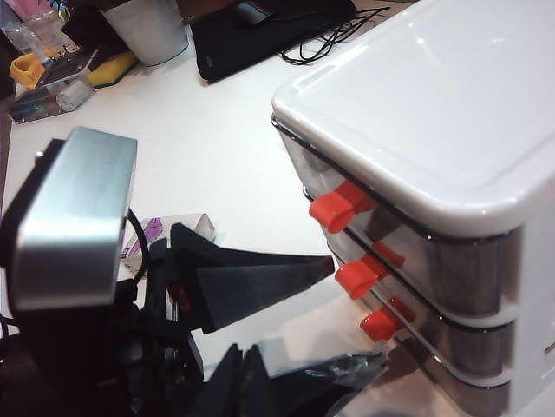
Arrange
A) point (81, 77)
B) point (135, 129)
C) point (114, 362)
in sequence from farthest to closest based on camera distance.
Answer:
point (81, 77) → point (135, 129) → point (114, 362)

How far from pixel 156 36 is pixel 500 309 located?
84.6 cm

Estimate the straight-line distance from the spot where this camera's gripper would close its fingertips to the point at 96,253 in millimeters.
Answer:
51

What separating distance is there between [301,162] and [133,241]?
0.759 ft

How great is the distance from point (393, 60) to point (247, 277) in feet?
0.415

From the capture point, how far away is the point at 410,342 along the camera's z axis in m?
0.228

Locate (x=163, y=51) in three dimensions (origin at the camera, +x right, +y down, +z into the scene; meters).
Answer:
(-0.252, -0.329, 0.839)

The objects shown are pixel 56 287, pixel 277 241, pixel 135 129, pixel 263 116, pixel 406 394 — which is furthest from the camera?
pixel 135 129

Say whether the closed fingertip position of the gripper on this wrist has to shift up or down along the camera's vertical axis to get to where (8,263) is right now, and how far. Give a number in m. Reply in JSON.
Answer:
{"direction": "up", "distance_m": 0.023}

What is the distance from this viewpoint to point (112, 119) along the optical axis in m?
0.715

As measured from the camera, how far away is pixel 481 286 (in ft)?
0.413

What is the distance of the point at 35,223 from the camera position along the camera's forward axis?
0.105 metres

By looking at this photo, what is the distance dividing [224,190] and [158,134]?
228mm

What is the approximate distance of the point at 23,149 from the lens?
764 mm

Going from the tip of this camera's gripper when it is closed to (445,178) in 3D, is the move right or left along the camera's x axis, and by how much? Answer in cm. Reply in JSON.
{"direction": "right", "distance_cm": 5.8}

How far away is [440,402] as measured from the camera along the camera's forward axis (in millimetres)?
218

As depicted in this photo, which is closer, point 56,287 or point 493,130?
point 56,287

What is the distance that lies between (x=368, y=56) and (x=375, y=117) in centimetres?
5.6

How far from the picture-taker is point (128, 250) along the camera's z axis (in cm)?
36.1

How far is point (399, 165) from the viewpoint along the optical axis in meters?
0.130

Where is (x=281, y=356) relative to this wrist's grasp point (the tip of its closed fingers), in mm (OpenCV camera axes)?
(8, 65, 175)

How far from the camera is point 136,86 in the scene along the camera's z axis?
0.804 metres

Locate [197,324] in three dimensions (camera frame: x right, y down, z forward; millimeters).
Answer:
(-46, 63, 211)

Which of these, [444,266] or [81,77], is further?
[81,77]

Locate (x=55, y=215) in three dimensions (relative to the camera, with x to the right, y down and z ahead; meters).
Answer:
(-0.062, 0.002, 0.109)

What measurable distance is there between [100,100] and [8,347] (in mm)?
767
